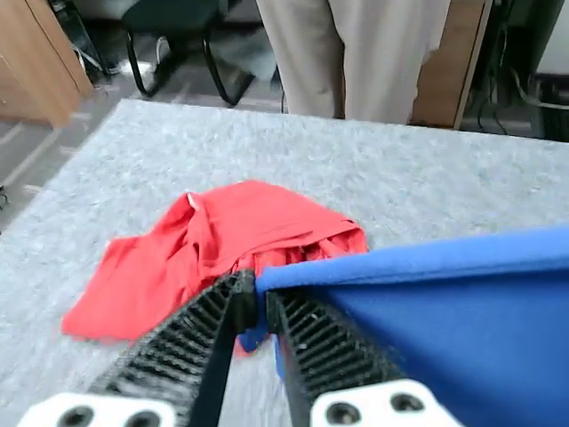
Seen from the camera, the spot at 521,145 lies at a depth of 0.436 m.
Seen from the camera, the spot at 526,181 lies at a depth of 0.409 m.
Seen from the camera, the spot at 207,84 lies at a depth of 1.734 m.
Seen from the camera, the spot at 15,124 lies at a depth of 1.837 m.
